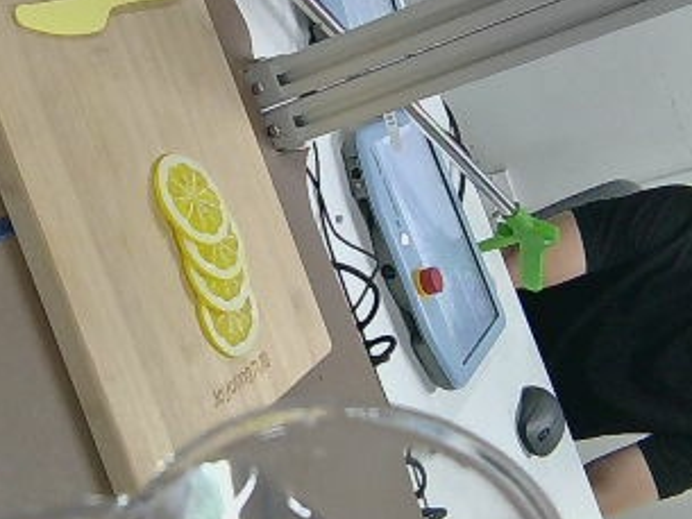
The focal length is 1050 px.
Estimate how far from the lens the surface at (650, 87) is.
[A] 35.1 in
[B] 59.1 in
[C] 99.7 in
[C] 99.7 in
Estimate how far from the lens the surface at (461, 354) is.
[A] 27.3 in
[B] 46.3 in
[B] 46.3 in
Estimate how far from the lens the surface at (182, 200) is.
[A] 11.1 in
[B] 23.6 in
[B] 23.6 in
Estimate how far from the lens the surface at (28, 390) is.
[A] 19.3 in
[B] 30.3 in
[A] 19.3 in
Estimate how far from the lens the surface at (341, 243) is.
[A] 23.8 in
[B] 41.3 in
[B] 41.3 in
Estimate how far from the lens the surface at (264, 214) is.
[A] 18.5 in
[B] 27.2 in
[B] 27.2 in
